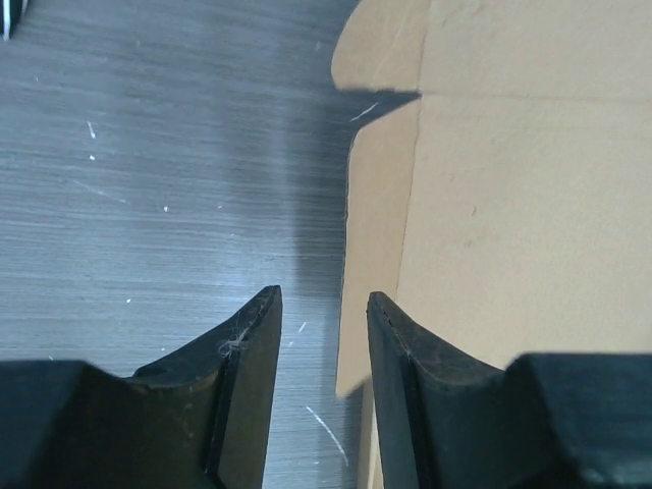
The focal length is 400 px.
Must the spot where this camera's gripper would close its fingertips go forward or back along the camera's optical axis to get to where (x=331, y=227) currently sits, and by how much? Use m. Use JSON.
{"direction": "forward", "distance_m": 0.160}

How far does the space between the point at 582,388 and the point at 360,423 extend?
0.359m

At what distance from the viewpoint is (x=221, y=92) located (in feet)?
0.881

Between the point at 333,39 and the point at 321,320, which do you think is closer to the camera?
the point at 333,39

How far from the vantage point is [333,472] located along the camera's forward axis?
1.200 ft

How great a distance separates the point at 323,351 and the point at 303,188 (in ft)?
0.448

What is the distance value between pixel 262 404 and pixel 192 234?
201 mm

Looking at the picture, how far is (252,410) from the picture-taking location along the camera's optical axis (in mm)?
94

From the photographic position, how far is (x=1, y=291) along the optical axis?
267 mm

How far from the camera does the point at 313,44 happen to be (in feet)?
0.900

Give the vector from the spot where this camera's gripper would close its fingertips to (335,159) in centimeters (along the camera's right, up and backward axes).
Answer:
(0.9, 8.2, -14.7)

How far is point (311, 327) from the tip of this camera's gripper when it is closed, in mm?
183

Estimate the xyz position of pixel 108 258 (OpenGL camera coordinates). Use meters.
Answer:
(-0.153, -0.008, -0.277)

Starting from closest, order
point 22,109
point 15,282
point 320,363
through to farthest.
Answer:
1. point 22,109
2. point 15,282
3. point 320,363

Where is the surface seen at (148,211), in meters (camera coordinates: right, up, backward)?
(-0.124, 0.024, -0.276)

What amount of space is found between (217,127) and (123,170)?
0.226 feet

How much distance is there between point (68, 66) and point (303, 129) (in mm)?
152

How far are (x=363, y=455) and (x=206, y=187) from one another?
279mm

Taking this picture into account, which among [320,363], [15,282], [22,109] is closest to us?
[22,109]

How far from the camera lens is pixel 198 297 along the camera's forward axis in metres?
0.298

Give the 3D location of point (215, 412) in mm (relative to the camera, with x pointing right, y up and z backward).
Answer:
(-18, -27, -66)

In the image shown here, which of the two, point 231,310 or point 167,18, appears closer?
point 167,18

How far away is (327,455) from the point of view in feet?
1.180

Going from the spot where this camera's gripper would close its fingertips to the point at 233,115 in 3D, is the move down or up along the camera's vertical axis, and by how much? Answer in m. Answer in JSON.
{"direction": "up", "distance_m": 0.107}

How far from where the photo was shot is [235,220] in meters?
0.291

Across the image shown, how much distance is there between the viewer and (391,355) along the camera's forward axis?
0.089 meters

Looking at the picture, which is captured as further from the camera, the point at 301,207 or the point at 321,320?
the point at 321,320
